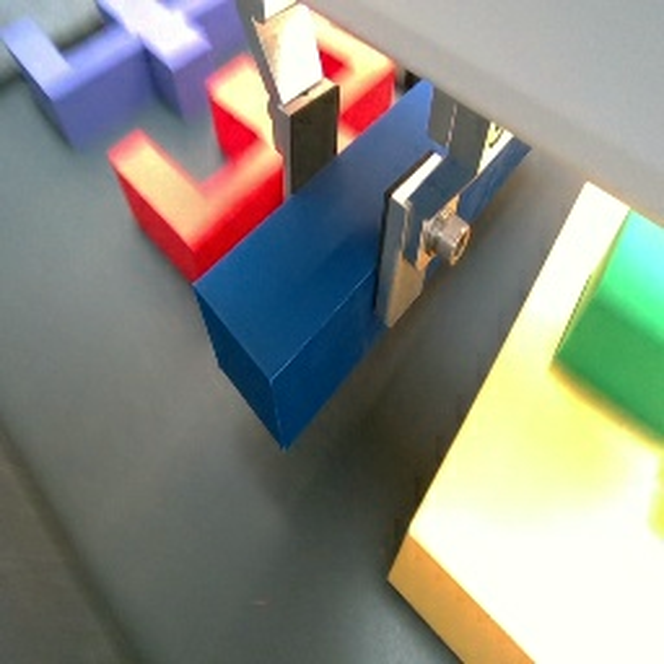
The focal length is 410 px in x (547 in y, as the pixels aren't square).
Pixel (379,634) is at a depth of fourteen centimetres.
Depth comparison of pixel (162,603) and pixel (102,172): the farther is pixel (102,172).
Of the pair pixel (123,136) and pixel (291,45), the one farther out is pixel (123,136).
Measured point to point, pixel (162,603) and pixel (102,172) are twenty centimetres apart.
Measured from the camera, pixel (398,237) is thirteen centimetres away.
